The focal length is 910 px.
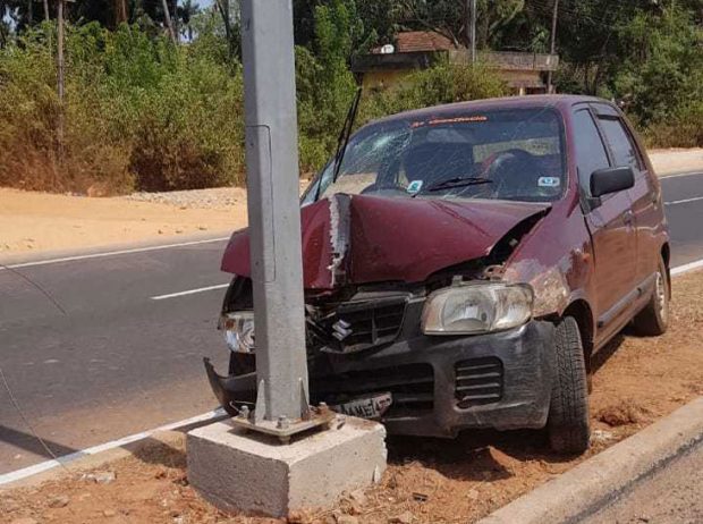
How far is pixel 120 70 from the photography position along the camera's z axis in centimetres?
2606

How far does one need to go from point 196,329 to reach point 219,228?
28.6 feet

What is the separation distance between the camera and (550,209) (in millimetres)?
4738

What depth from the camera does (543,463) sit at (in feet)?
14.8

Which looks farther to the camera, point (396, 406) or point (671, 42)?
point (671, 42)

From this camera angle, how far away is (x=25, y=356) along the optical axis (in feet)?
24.2

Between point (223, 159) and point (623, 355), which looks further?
point (223, 159)

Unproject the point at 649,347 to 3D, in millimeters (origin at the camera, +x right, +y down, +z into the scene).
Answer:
(2231, 642, 6855)

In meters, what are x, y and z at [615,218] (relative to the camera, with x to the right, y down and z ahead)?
(1.60, -0.26, 5.54)

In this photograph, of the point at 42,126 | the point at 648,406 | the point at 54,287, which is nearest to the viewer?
the point at 648,406

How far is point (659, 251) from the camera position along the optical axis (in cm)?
688

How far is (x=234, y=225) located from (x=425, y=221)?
13296 mm

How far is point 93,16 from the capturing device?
5072cm

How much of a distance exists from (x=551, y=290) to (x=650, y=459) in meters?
0.95

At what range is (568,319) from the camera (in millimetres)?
4488

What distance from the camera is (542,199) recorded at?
16.5ft

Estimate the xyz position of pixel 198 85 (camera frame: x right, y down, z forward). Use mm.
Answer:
(-3978, -4599, 23859)

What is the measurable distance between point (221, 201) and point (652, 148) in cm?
2646

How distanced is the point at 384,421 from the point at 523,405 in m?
0.64

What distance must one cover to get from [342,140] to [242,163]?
19.0 meters

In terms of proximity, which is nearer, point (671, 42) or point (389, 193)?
point (389, 193)

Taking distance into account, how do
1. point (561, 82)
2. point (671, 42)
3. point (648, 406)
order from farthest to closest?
point (561, 82), point (671, 42), point (648, 406)

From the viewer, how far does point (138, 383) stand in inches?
256
